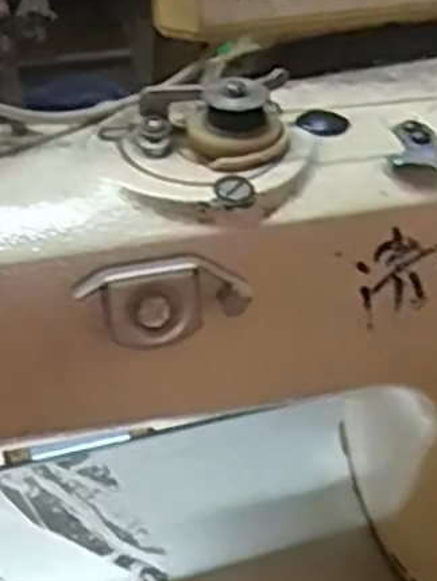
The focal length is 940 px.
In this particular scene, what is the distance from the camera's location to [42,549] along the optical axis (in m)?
0.444

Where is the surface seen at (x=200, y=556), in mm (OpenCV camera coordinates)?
(-9, 125, 443)

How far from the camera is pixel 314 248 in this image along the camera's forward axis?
27.0cm

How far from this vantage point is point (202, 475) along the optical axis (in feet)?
1.563

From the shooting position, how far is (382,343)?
29.3 cm

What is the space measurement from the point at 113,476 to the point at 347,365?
21.5 centimetres

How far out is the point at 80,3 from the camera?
168.9 centimetres

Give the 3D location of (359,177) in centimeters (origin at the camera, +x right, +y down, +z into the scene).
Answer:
(4.1, -3.3, 27.5)

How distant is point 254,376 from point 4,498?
0.228 meters

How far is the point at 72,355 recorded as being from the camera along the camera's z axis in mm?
264

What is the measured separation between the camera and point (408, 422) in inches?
17.94

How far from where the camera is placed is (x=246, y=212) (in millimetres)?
261

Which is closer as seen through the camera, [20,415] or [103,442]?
[20,415]

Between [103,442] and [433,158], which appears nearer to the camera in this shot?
[433,158]

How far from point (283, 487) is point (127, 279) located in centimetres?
24.9

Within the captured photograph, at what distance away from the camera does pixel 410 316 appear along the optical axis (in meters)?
0.291

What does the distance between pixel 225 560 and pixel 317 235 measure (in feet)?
0.741

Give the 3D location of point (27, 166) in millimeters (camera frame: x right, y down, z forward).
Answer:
(-57, -37, 277)

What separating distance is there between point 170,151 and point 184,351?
2.31 inches

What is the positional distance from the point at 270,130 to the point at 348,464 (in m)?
0.255
